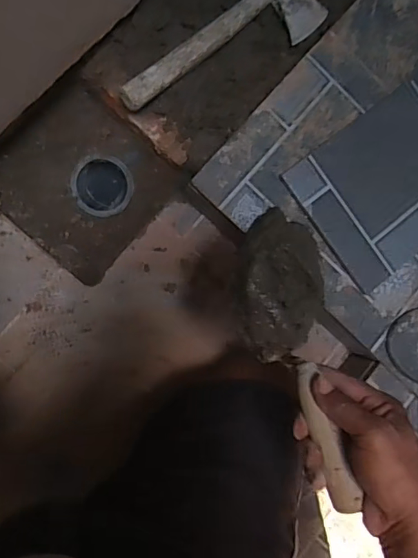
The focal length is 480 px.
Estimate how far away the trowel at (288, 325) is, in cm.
45.2
